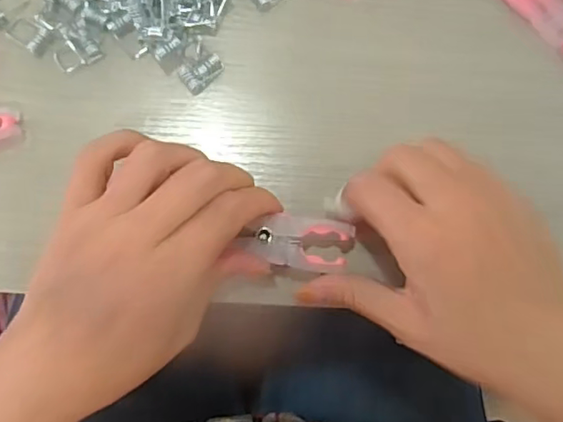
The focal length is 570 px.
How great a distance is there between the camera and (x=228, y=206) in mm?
244

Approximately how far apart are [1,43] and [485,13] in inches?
10.39

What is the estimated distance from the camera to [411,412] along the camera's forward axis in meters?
0.467

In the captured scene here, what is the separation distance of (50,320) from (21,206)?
7.4 centimetres

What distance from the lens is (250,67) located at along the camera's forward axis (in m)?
0.312

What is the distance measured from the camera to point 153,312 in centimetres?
24.0

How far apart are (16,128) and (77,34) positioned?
5.7 cm

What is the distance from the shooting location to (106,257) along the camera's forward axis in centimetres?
23.8

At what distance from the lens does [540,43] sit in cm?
30.7

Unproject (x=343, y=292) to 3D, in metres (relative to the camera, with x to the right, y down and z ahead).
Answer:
(0.030, 0.037, 0.266)

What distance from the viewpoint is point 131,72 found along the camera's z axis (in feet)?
0.985

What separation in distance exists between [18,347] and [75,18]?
0.164 m

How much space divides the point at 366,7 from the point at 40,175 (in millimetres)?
198

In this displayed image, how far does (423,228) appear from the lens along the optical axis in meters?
0.238

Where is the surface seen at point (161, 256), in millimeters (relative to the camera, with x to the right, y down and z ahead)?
(-47, 17, 234)

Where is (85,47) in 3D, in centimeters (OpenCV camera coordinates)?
(-10.0, -8.6, 29.6)

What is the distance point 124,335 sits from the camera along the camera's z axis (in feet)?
0.793
